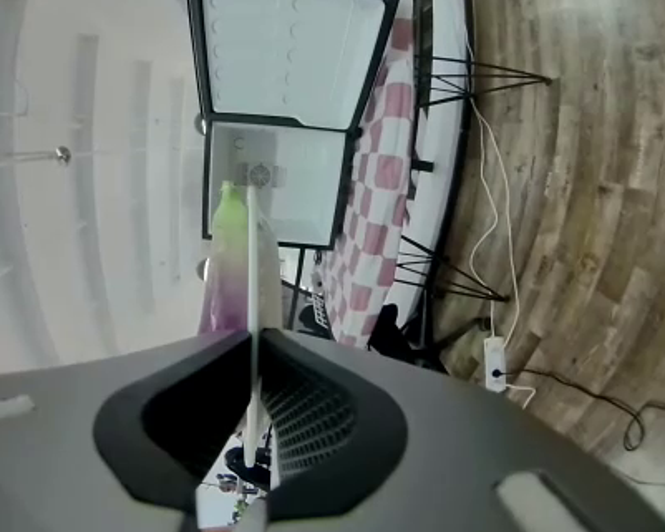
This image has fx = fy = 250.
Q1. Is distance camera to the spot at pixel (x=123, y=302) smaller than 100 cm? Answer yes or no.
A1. No.

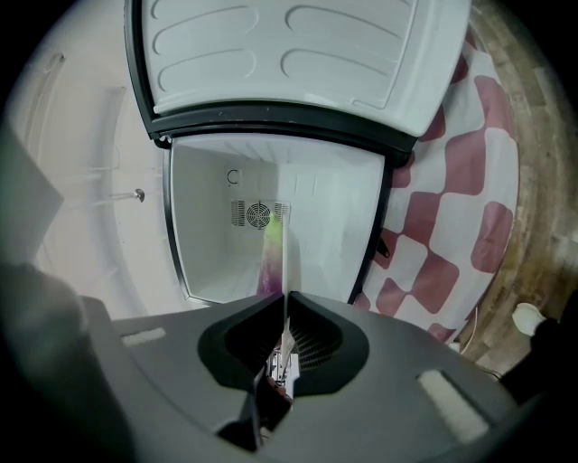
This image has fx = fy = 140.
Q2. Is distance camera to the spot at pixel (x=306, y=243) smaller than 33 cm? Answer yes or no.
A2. No.

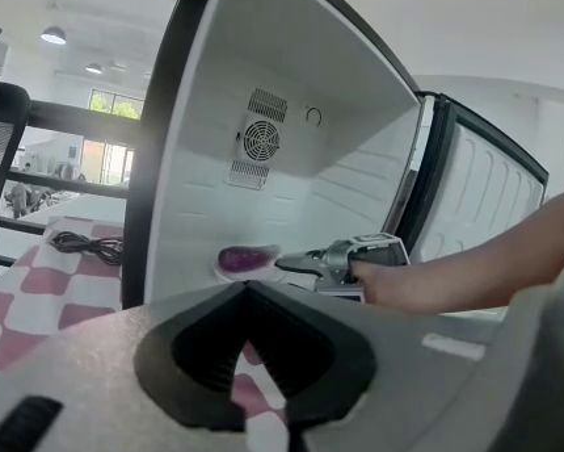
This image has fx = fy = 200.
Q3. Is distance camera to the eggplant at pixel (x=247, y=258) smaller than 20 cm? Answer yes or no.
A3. No.

